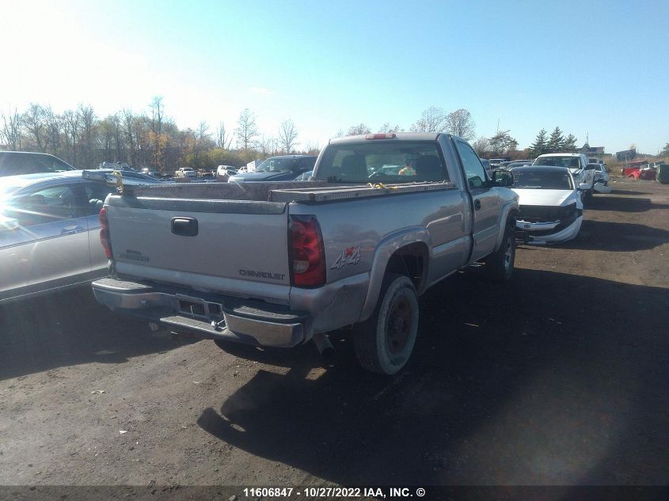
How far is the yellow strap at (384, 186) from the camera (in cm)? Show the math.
Endpoints: (368, 185), (397, 186)
True span ≈ 25.1 cm
Span in the image = √((397 − 368)² + (186 − 185)²) = 29 px
Focal length ≈ 470 px
Distance = focal length × true span ÷ span in the image = 470 × 25.1 ÷ 29 = 406.8 cm
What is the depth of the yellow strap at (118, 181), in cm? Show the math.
Endpoints: (116, 170), (121, 193)
True span ≈ 20.4 cm
Span in the image = √((121 − 116)² + (193 − 170)²) = 24 px
Distance = focal length × true span ÷ span in the image = 470 × 20.4 ÷ 24 = 399.5 cm
